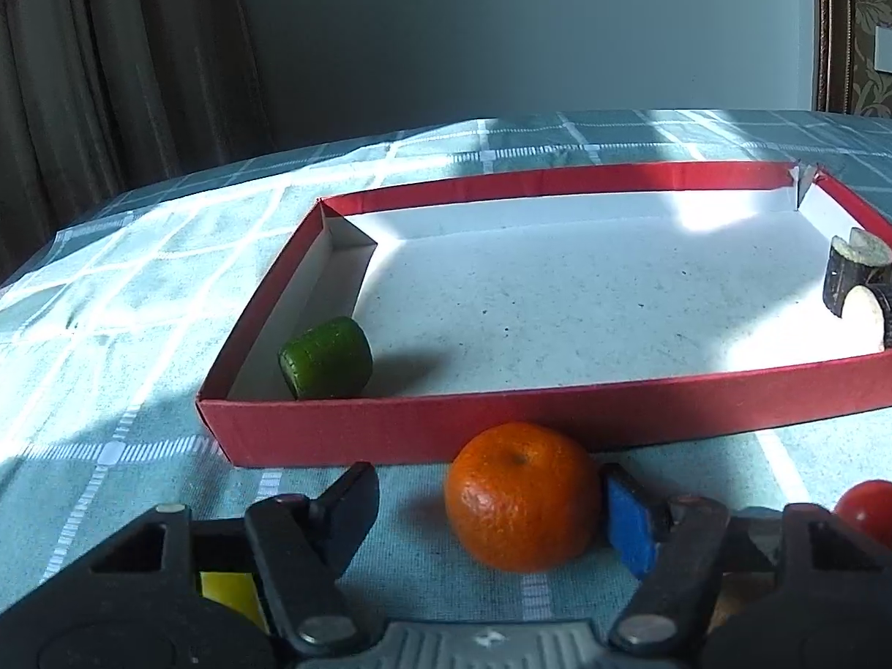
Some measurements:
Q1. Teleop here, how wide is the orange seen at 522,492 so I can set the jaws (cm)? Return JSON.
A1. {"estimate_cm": 4.3}

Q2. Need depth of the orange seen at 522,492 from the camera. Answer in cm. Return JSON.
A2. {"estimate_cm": 13.6}

